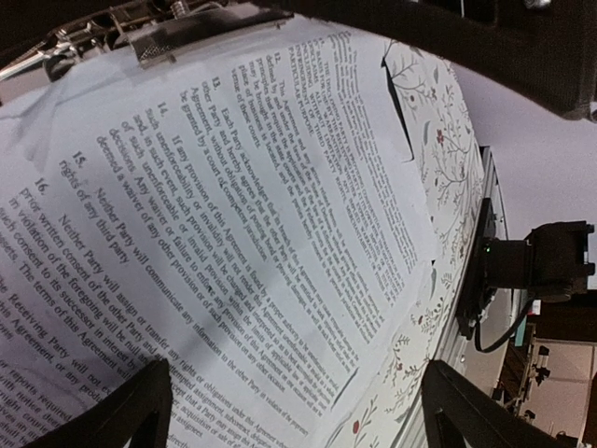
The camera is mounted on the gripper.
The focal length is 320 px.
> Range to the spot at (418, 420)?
roughly 25.1 centimeters
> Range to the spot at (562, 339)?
roughly 226.0 centimeters
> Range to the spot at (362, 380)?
roughly 17.8 centimeters
